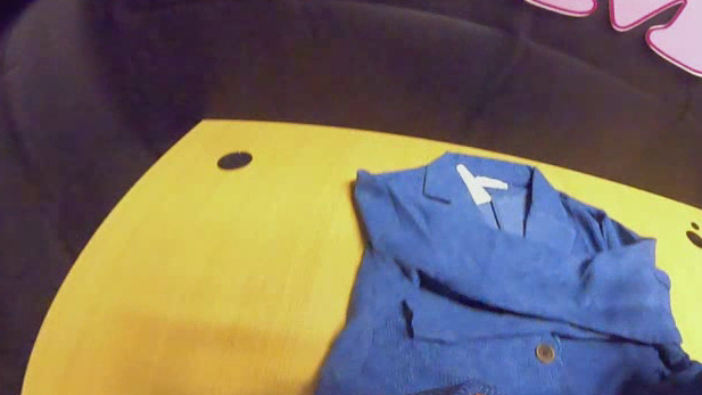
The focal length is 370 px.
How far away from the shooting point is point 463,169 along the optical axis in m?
0.541

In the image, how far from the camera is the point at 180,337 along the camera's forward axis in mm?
322

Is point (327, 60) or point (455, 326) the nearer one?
point (455, 326)

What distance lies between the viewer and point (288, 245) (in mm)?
430

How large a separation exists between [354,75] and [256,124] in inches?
8.24

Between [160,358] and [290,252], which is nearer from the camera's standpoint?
[160,358]

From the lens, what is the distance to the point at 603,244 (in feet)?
1.315

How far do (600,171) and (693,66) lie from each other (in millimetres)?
300

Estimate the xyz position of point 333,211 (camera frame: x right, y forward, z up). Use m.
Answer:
(-0.022, 0.475, -0.019)

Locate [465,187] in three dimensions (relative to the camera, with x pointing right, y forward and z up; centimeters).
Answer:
(16.3, 50.8, 2.0)

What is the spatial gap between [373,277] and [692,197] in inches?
27.61

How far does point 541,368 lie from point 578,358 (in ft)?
0.168

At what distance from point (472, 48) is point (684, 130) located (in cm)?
40.2

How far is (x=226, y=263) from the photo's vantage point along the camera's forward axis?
40.7cm

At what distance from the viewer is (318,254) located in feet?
1.361

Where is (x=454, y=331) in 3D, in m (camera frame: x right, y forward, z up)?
(0.092, 0.299, -0.138)

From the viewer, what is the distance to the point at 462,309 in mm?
323

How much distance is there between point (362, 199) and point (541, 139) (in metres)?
0.335

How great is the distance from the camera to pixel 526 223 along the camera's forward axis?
446mm

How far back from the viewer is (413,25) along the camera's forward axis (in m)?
0.444

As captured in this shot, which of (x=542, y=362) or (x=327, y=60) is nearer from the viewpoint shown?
(x=542, y=362)
